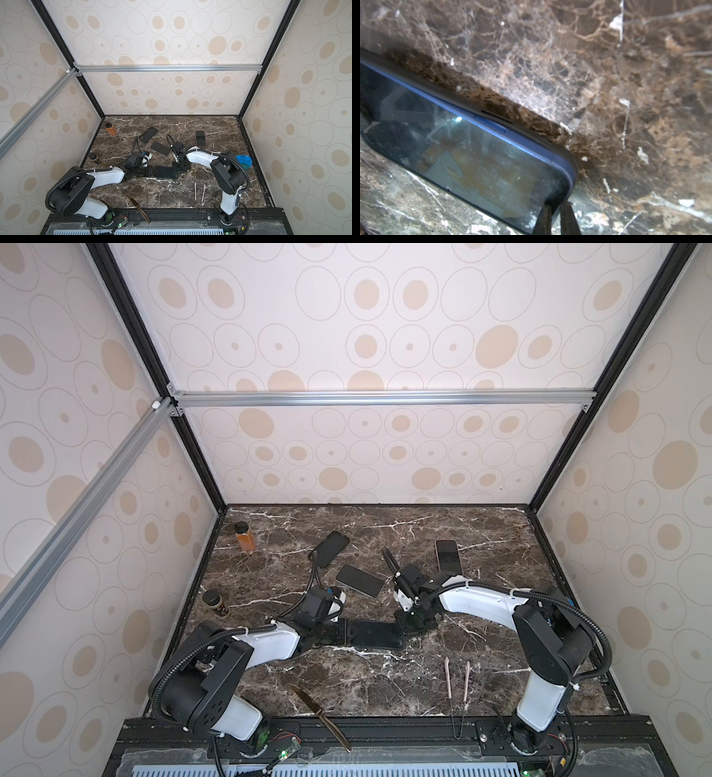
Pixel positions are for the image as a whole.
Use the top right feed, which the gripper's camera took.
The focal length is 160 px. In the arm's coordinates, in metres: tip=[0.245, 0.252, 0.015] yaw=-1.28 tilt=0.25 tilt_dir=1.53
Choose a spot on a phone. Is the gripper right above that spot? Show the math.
Phone: pixel (465, 146)
Spot straight below the gripper: (559, 193)
Error right in the image ≈ -0.057 m
Error up in the image ≈ 0.031 m
Image right, in the arm's axes = (cos(yaw), sin(yaw)) = (cos(-1.28), sin(-1.28)) = (0.287, -0.958)
Image up, in the arm's axes = (-sin(yaw), cos(yaw)) = (0.958, 0.287)
Move = error right × image right + error up × image up = -0.057 × (0.287, -0.958) + 0.031 × (0.958, 0.287) = (0.013, 0.064) m
Goal = tip + move = (0.245, 0.252) + (0.013, 0.064) = (0.258, 0.316) m
Length of the move = √(0.013² + 0.064²) = 0.065 m
Lined up (within 0.02 m)? 0.065 ≥ 0.02, so no
